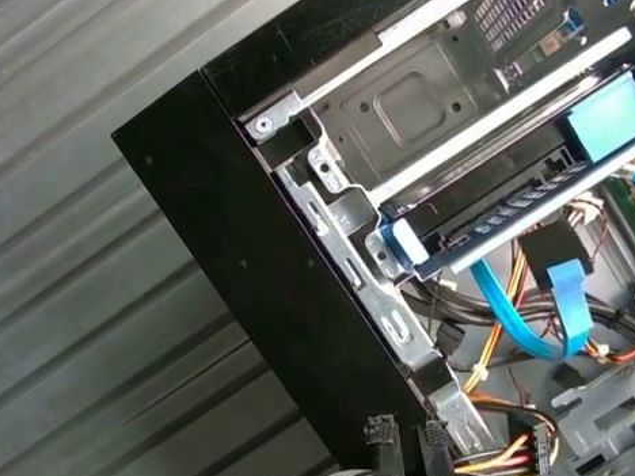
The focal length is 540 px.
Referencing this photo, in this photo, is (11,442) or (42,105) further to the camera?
(11,442)

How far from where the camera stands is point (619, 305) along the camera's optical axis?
33.6 cm

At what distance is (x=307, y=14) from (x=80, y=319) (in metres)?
0.282

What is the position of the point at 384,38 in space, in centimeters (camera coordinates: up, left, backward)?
(6.4, -2.2, -17.2)

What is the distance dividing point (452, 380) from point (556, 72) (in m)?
0.114

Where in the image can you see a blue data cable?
(573, 307)

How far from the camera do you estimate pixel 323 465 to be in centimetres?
36.6

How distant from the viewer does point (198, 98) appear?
17.1 centimetres

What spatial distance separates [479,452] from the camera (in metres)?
0.179

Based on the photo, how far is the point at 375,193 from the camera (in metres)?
0.190

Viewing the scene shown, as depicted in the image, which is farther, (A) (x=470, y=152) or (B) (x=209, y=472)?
(B) (x=209, y=472)

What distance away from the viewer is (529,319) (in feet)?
0.943

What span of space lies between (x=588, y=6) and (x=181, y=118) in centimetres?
15.8

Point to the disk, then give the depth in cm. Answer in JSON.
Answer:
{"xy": [504, 194], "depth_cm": 18.8}

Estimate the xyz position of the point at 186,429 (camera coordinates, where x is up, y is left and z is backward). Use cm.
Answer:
(-13.0, 8.8, -37.0)

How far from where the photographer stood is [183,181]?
174 millimetres

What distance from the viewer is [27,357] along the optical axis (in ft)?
1.222

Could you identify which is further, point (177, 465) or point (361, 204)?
point (177, 465)

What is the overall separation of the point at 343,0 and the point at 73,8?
0.836 ft
